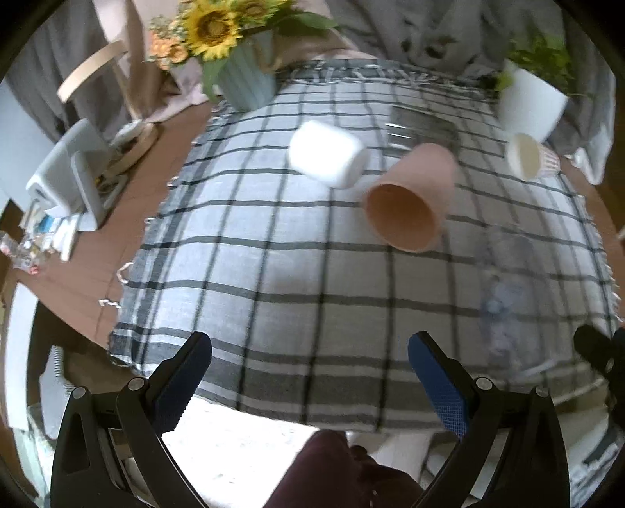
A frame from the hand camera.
### By how much does the camera's distance to the sunflower vase at (246, 82) exceed its distance to the surface at (249, 364), in m? Roughly is fine.
0.14 metres

### By how much does the camera's distance to the surface at (203, 100) exceed its distance to the pink cup at (410, 199), in m? Roughly is fine.
0.27 metres

### By how much does the camera's distance to the surface at (244, 170) exceed its distance to the white mug at (326, 154), in m? Roughly is fine.
0.08 metres

### By how much does the camera's distance to the surface at (326, 259) exceed its distance to the surface at (458, 423), in m? Roughly is fine.
0.17 metres

### What is the distance between the surface at (458, 423) and the white mug at (326, 154), measured point to point, in m? Roughly is fine.
0.23 metres

### Please compute the straight-line distance between the sunflower vase at (246, 82) and the surface at (203, 100). Report lengths in m. Roughly is fine.
0.25 metres

